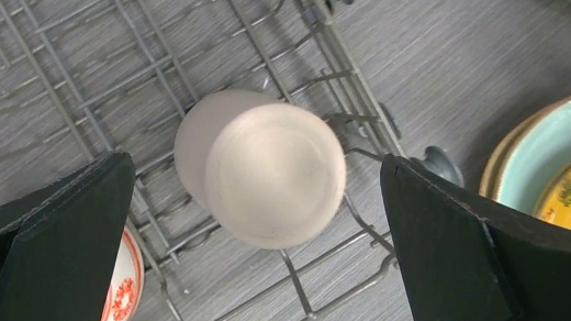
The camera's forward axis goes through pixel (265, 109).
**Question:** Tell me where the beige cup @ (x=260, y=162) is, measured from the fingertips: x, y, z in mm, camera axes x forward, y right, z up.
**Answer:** (26, 1, -3)

